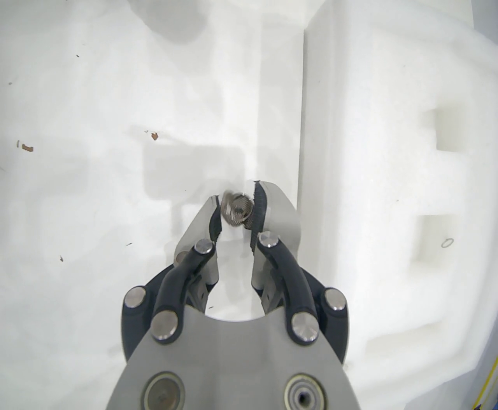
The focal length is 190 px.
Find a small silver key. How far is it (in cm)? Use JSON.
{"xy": [236, 209], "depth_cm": 13.6}
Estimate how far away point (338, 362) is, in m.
0.05
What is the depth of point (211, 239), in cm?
9.4
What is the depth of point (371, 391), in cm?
14.3
